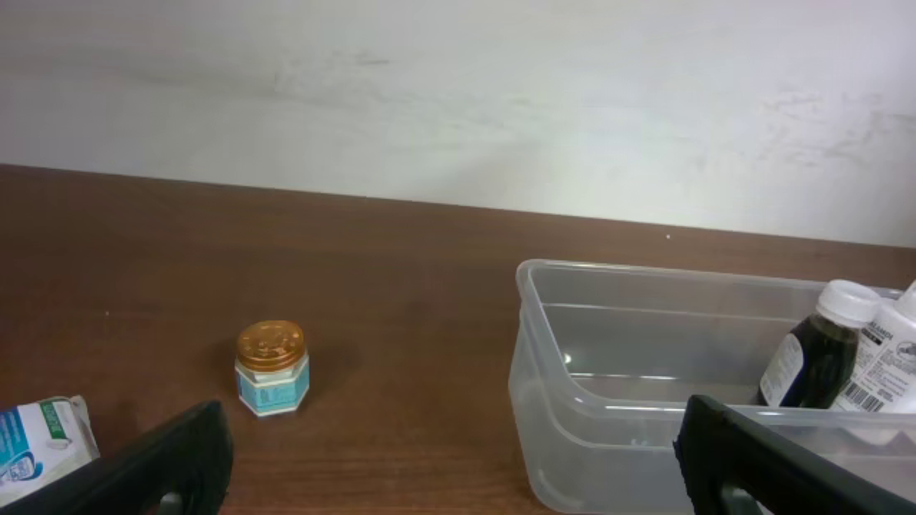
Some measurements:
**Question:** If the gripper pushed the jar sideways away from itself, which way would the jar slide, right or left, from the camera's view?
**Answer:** left

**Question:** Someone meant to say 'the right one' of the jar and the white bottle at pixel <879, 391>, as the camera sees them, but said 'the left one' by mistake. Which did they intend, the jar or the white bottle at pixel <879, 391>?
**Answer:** the white bottle

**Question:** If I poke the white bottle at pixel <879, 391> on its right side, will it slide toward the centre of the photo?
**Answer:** yes

